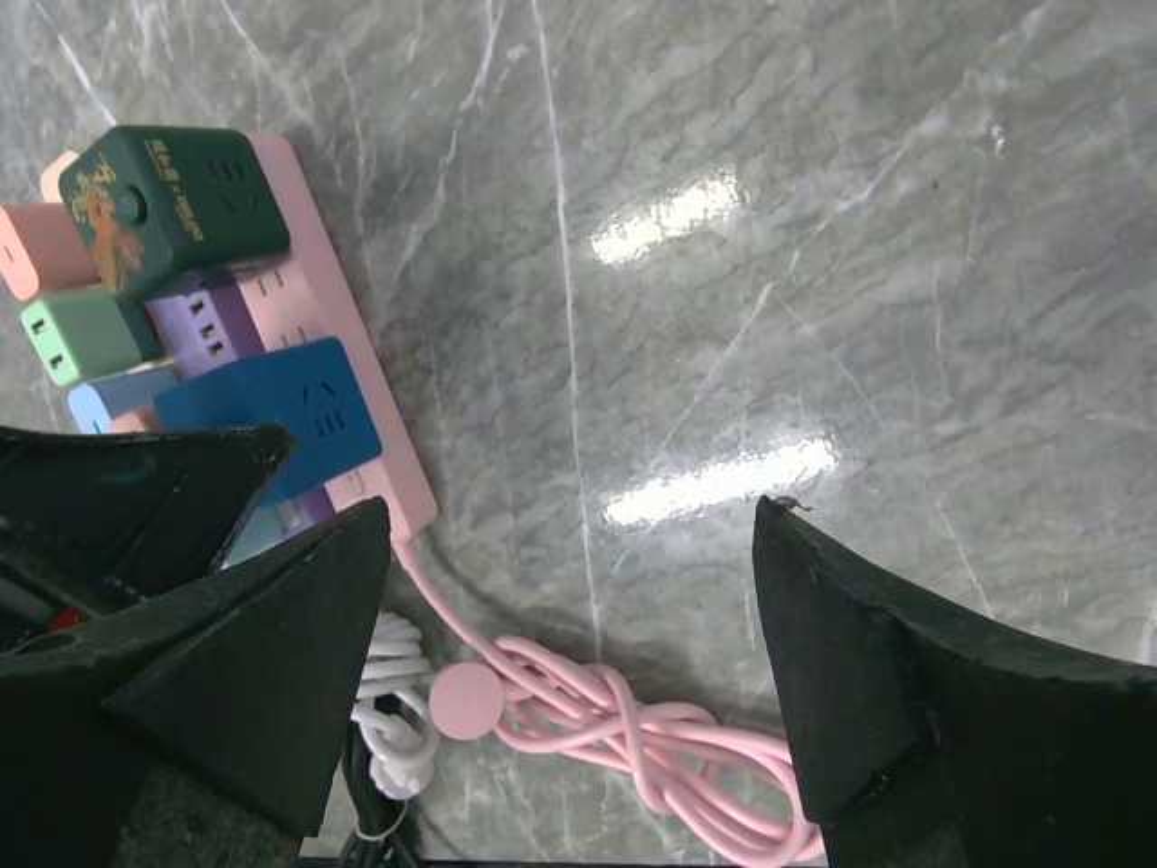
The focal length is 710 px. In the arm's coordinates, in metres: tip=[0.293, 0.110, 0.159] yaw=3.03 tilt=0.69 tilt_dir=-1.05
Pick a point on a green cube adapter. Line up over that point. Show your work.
Green cube adapter: pixel (91, 335)
Going straight down, the gripper lands at: (749, 364)
Error right in the picture ≈ -0.305 m
Error up in the picture ≈ -0.002 m
Picture right, in the arm's axes = (cos(yaw), sin(yaw)) = (cos(3.03), sin(3.03)) = (-0.994, 0.111)
Picture up, in the arm's axes = (-sin(yaw), cos(yaw)) = (-0.111, -0.994)
Move = error right × picture right + error up × picture up = -0.305 × (-0.994, 0.111) + (-0.002) × (-0.111, -0.994) = (0.303, -0.032) m
Goal = tip + move = (0.293, 0.110) + (0.303, -0.032) = (0.596, 0.078) m
Distance to move = √(0.303² + (-0.032)²) = 0.305 m
Lined up before the move (within 0.02 m)? 0.305 ≥ 0.02, so no
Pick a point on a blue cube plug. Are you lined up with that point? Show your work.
Blue cube plug: pixel (302, 389)
Going straight down, the gripper lands at: (749, 364)
Error right in the picture ≈ -0.171 m
Error up in the picture ≈ -0.015 m
Picture right, in the arm's axes = (cos(yaw), sin(yaw)) = (cos(3.03), sin(3.03)) = (-0.994, 0.111)
Picture up, in the arm's axes = (-sin(yaw), cos(yaw)) = (-0.111, -0.994)
Move = error right × picture right + error up × picture up = -0.171 × (-0.994, 0.111) + (-0.015) × (-0.111, -0.994) = (0.172, -0.004) m
Goal = tip + move = (0.293, 0.110) + (0.172, -0.004) = (0.465, 0.106) m
Distance to move = √(0.172² + (-0.004)²) = 0.172 m
Lined up (within 0.02 m)? 0.172 ≥ 0.02, so no
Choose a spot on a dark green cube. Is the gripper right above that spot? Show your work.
Dark green cube: pixel (174, 207)
Going straight down, the gripper lands at: (749, 364)
Error right in the picture ≈ -0.202 m
Error up in the picture ≈ 0.059 m
Picture right, in the arm's axes = (cos(yaw), sin(yaw)) = (cos(3.03), sin(3.03)) = (-0.994, 0.111)
Picture up, in the arm's axes = (-sin(yaw), cos(yaw)) = (-0.111, -0.994)
Move = error right × picture right + error up × picture up = -0.202 × (-0.994, 0.111) + 0.059 × (-0.111, -0.994) = (0.194, -0.081) m
Goal = tip + move = (0.293, 0.110) + (0.194, -0.081) = (0.487, 0.029) m
Distance to move = √(0.194² + (-0.081)²) = 0.210 m
Lined up (within 0.02 m)? 0.210 ≥ 0.02, so no
